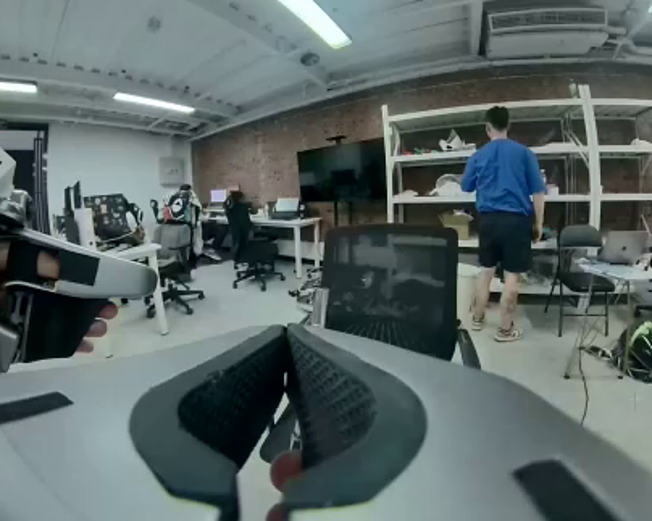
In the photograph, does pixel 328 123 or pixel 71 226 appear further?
pixel 328 123

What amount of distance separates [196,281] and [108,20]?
130.50 inches

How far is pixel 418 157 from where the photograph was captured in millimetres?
2328

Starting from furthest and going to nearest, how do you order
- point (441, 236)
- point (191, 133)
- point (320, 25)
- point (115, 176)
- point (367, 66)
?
point (191, 133) → point (115, 176) → point (367, 66) → point (320, 25) → point (441, 236)

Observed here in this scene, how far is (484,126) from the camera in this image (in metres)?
2.431

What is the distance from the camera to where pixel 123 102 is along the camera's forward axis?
2846 mm

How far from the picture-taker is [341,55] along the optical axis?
257.5 cm

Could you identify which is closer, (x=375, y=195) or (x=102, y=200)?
(x=102, y=200)

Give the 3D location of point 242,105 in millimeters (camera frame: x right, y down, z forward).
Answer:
(-1578, -2999, 3947)

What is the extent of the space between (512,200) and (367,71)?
108.51 inches

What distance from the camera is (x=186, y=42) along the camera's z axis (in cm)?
180.1

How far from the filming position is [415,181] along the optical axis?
2986mm

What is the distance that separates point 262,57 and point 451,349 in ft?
11.681

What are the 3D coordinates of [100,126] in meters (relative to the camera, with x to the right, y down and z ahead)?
(-4.512, -2.519, 3.164)

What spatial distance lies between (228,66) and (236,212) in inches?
82.71

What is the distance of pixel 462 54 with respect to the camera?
235.4cm

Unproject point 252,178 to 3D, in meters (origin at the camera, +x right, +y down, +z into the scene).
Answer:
(-1.348, -1.504, 4.194)

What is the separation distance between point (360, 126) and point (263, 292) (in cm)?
259.9

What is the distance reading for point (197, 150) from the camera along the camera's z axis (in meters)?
4.847

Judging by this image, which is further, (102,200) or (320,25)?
(320,25)

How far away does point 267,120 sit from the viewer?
3804 millimetres

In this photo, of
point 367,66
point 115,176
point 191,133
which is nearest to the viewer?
point 367,66

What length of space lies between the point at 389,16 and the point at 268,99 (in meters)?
2.658
